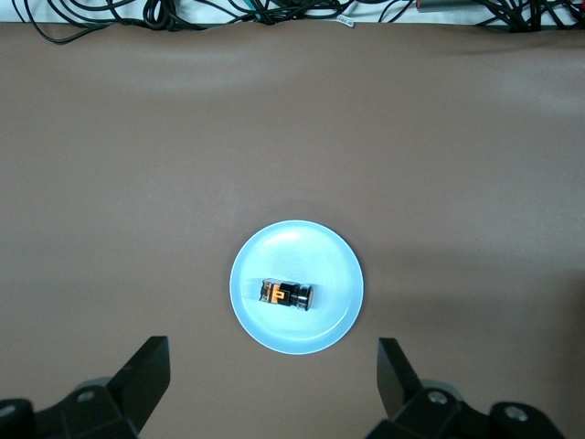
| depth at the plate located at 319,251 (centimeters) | 50.1 |
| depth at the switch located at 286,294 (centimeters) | 47.2 |
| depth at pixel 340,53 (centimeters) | 51.5 |
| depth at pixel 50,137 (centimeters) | 55.4 |
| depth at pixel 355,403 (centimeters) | 49.6 |
